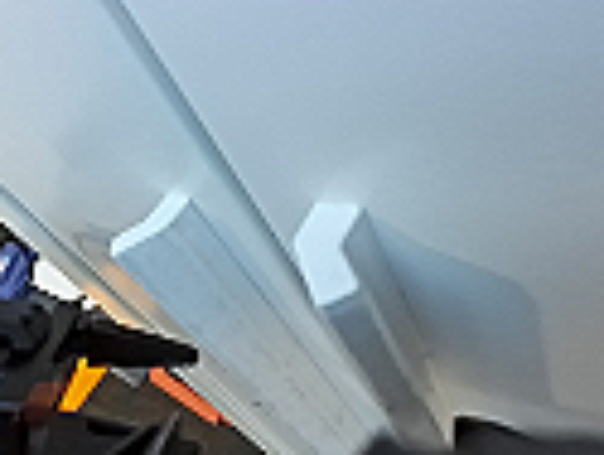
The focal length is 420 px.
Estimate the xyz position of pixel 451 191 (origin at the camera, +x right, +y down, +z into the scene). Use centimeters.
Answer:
(3.0, -0.7, 9.0)

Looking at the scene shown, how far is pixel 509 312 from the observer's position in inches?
4.33

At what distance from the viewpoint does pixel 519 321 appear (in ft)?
0.364

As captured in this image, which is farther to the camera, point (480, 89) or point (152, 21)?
point (152, 21)

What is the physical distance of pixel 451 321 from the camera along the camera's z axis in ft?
0.413

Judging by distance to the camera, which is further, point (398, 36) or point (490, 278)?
point (490, 278)

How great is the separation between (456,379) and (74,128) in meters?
0.168

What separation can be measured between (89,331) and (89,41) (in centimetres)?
19.4

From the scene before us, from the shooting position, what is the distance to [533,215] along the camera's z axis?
8.5 cm

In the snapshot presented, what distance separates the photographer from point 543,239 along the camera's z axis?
0.288ft

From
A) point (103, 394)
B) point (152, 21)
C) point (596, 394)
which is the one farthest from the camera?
point (103, 394)

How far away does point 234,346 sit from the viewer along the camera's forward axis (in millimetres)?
173

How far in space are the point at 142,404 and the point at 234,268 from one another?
1572mm

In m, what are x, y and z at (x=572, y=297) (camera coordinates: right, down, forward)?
(0.056, 0.015, 0.096)

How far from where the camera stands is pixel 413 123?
8.1 centimetres

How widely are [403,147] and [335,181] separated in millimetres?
21

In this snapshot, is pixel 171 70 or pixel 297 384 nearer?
pixel 171 70

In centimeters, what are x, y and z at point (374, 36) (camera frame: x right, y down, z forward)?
(1.2, -3.1, 7.2)

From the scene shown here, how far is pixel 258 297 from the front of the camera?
17.1 centimetres

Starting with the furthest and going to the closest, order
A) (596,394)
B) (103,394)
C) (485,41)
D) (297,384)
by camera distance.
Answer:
1. (103,394)
2. (297,384)
3. (596,394)
4. (485,41)

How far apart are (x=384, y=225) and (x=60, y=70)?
113 mm

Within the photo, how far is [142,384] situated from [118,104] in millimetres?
1653

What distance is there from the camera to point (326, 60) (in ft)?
0.261
